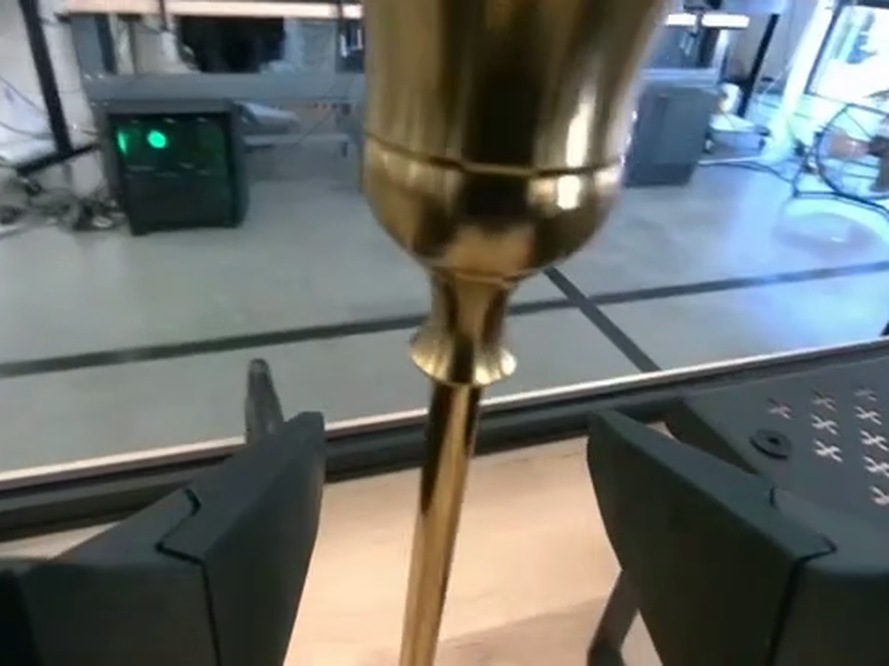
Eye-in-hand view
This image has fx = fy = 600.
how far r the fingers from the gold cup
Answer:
Approximately 2.8 in.
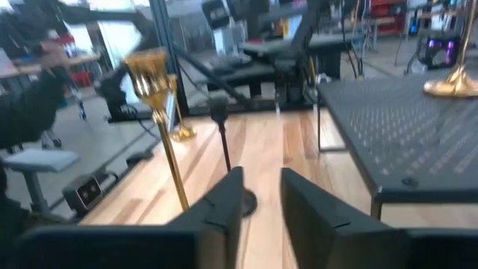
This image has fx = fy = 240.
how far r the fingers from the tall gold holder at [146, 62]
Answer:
Approximately 4.1 in.
